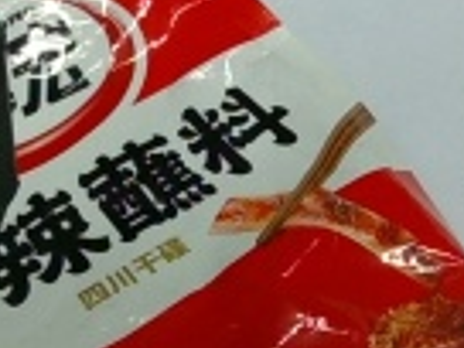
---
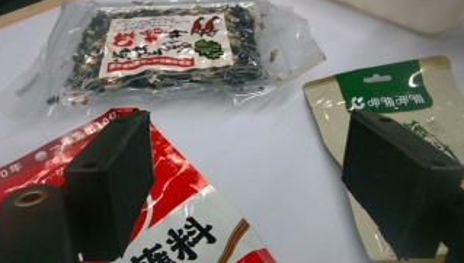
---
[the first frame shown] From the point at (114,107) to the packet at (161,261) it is 5 centimetres.
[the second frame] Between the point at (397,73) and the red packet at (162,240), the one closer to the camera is the red packet at (162,240).
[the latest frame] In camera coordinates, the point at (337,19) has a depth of 37 centimetres.
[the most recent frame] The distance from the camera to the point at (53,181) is 21 centimetres.
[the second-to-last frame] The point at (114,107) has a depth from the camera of 20 centimetres.
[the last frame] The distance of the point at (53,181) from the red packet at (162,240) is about 9 centimetres.
